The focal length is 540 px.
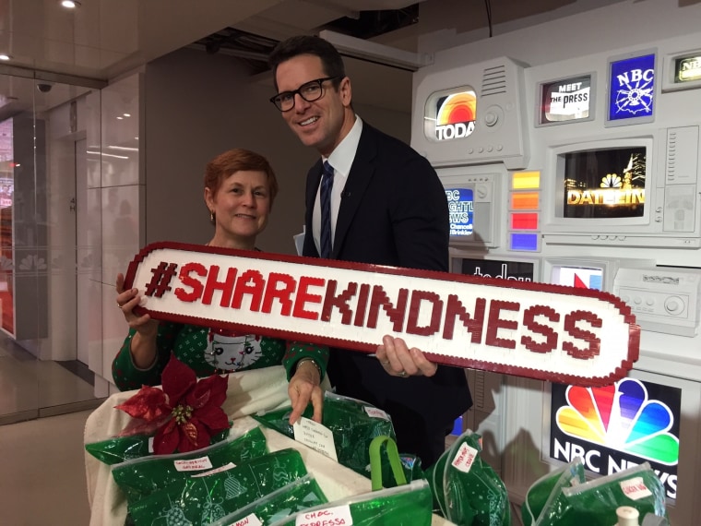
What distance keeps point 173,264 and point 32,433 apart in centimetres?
352

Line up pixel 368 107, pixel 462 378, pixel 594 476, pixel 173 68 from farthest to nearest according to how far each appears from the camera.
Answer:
pixel 368 107 → pixel 173 68 → pixel 594 476 → pixel 462 378

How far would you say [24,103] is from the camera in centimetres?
430

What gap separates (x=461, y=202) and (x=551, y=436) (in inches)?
47.8

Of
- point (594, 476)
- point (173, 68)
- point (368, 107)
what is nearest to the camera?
point (594, 476)

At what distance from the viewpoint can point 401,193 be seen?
1.39 metres

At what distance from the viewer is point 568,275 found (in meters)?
2.42

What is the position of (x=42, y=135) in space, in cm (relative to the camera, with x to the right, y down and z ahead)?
(-253, -105, 440)

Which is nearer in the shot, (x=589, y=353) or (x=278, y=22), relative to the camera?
(x=589, y=353)

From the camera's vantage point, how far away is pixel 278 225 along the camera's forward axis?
5055 millimetres

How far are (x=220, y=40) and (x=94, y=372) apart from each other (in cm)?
305

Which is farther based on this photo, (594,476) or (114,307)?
(114,307)

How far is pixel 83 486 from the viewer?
3154mm

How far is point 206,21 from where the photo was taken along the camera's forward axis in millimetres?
3242

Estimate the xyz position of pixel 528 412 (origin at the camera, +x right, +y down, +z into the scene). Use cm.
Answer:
(87, 72, 260)

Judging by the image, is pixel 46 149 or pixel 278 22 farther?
pixel 46 149

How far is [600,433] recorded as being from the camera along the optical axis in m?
2.34

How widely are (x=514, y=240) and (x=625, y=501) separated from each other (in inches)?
79.3

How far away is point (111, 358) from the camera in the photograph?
4.52 meters

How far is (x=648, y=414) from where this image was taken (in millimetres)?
2189

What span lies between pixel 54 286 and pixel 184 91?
6.54ft

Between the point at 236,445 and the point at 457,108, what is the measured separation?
7.37 feet

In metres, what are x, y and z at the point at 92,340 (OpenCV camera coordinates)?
(-2.27, 0.68, 4.72)
